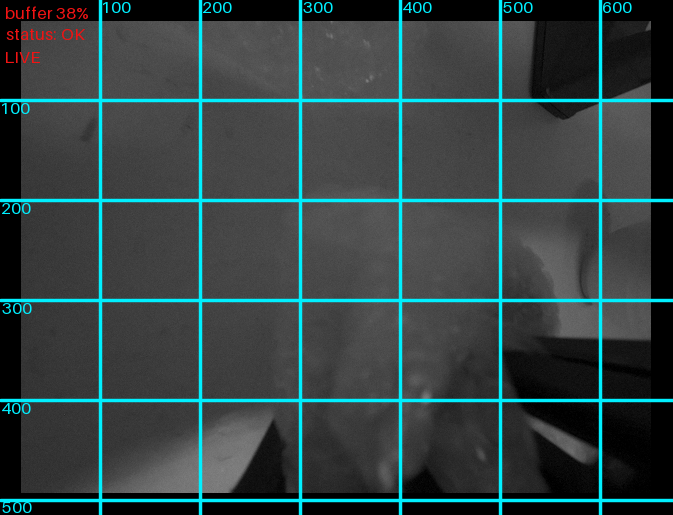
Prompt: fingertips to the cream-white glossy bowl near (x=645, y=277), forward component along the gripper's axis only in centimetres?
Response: 13.3 centimeters

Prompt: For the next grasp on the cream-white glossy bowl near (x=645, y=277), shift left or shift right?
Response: Right

